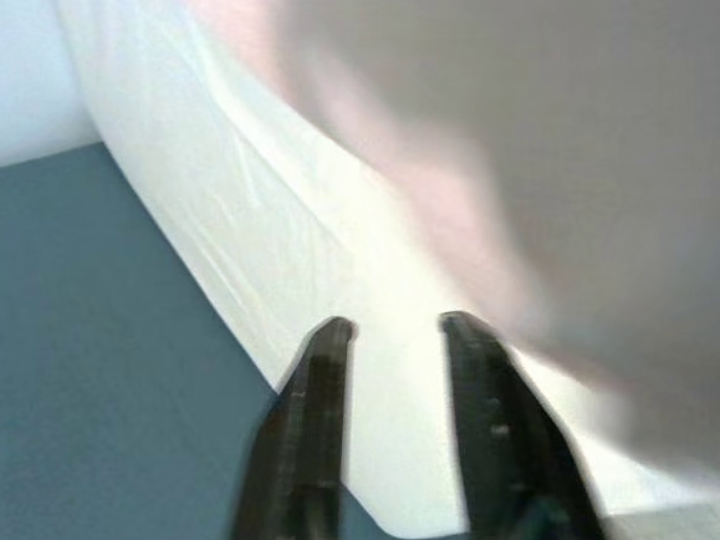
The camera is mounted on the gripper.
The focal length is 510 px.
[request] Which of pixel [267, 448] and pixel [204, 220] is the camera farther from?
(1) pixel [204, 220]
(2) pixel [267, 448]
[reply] 1
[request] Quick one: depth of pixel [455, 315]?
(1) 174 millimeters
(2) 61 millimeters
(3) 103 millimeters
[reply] 3
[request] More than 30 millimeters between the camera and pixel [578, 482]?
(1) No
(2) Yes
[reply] 2
